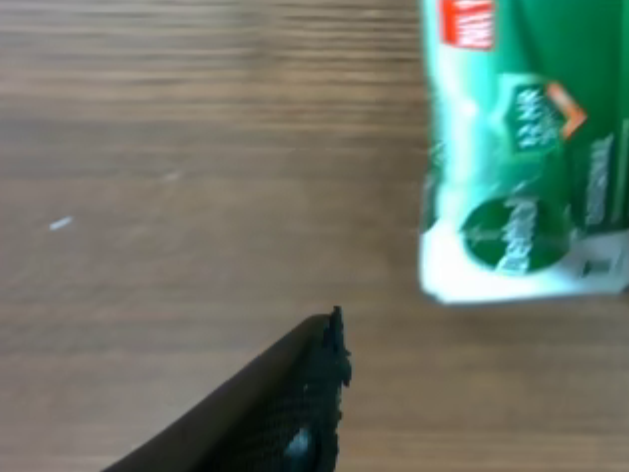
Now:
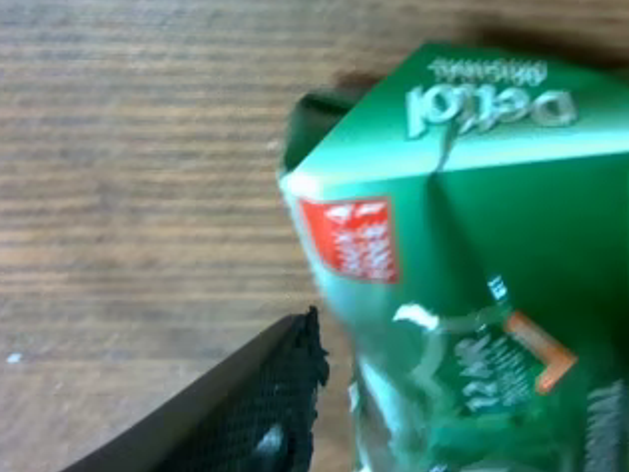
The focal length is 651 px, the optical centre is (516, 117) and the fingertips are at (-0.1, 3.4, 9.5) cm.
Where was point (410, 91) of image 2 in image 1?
out of view
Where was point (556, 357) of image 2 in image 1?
[574, 114]
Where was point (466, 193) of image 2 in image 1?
[531, 1]
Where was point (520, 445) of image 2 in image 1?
[547, 178]
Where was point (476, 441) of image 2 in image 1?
[521, 172]
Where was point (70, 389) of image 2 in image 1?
[211, 202]
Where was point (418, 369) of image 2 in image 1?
[493, 113]
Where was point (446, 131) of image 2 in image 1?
out of view
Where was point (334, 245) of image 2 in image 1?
[457, 24]
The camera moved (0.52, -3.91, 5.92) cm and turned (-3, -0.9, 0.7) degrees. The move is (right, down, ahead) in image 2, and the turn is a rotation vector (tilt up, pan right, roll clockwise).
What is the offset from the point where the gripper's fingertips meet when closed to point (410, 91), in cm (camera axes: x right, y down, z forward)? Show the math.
In image 1: out of view, so can't triangulate
Depth ≈ 8.0 cm
Right of the camera = (x - centre x) × depth / focal length = (410 - 516) × 8.0 / 651 = -1.3 cm
Down from the camera = (y - centre y) × depth / focal length = (91 - 117) × 8.0 / 651 = -0.3 cm
From the fingertips = (right, down, depth) - fingertips = (-1.3, -0.3, 8.0) - (-0.1, 3.4, 9.5) = (-1.2, -3.7, -1.5) cm
Between the fingers? no
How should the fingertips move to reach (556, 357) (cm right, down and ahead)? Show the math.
In image 1: (574, 114)
Lens distortion: small
With the camera's turn undone = (574, 114) rotated by (3, 0.9, -0.7) degrees = (584, 79)
Parallax in y = 79 - 357 = -278 px
Pixels from centre = 79 - 117 = -38 px
Depth = (focal length × move down - pixels from centre × move ahead) / parallax = (651 × (-3.91) - (-38) × 5.92) / (-278) = (-2545.41 - (-224.96)) / (-278) = -2320.45 / (-278) = 8.3 cm
Right of the camera = (x - centre x) × depth / focal length = (556 - 516) × 8.3 / 651 = 0.5 cm
Down from the camera = (y - centre y) × depth / focal length = (357 - 117) × 8.3 / 651 = 3.1 cm
From the fingertips = (right, down, depth) - fingertips = (0.5, 3.1, 8.3) - (-0.1, 3.4, 9.5) = (0.6, -0.3, -1.2) cm
Between the fingers? yes
